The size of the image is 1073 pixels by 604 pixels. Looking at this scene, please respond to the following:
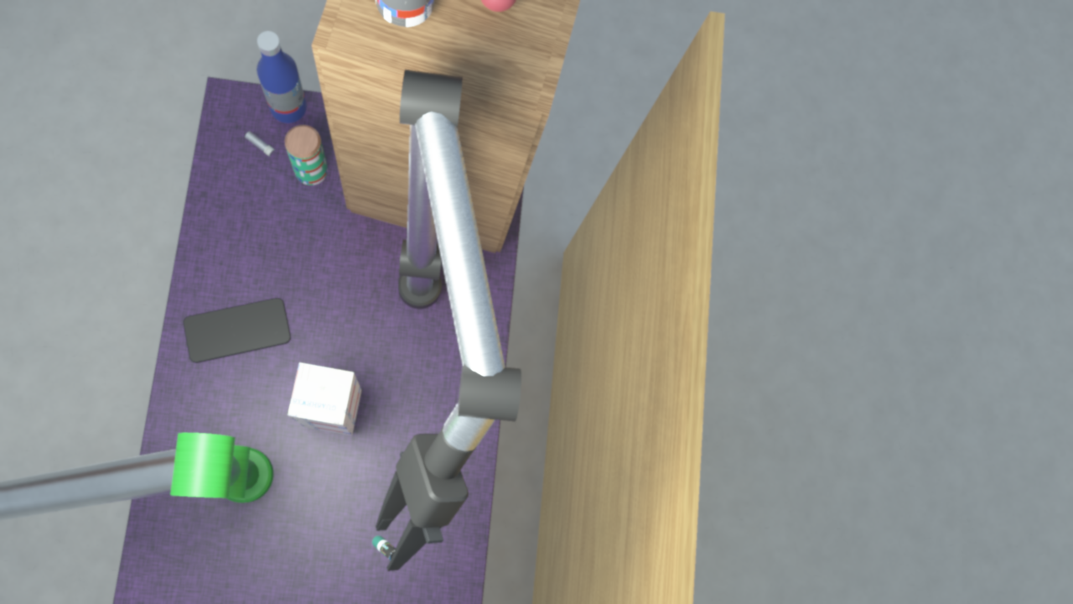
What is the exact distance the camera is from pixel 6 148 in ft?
7.688

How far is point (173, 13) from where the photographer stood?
8.095ft

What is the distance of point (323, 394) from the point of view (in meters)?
1.294

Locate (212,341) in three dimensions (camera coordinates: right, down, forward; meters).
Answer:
(-0.502, 0.062, 1.488)

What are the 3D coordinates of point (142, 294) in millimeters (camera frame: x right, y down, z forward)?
(-949, -19, 2314)

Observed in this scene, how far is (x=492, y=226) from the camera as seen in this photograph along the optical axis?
56.87 inches

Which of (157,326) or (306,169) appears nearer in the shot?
(306,169)

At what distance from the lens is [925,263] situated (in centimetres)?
259.4

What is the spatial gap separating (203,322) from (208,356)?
55 millimetres

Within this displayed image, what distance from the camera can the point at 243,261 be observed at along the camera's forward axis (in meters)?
1.528

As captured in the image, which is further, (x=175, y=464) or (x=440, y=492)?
(x=175, y=464)

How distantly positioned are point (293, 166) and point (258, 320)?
0.246 metres

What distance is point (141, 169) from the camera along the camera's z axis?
2.375m

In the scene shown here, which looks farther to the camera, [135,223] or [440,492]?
[135,223]

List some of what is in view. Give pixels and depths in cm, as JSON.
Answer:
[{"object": "box", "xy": [325, 398], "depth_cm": 129.3}, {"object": "phone", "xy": [236, 330], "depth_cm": 149.6}]

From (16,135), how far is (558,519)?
1614 millimetres

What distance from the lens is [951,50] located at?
8.990 ft

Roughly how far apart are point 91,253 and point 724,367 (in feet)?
5.214
